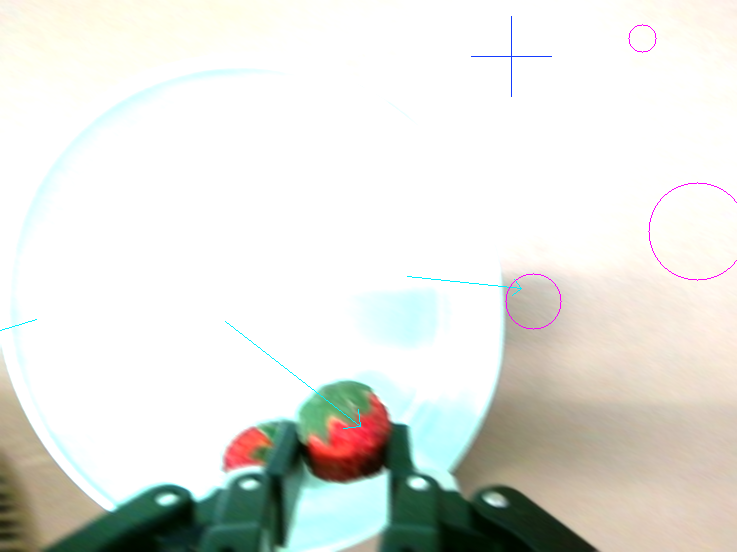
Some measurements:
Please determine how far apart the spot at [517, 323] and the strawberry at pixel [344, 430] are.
90mm.
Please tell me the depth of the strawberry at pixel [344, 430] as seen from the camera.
143mm.
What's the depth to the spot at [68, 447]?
185mm.
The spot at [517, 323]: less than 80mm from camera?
No.
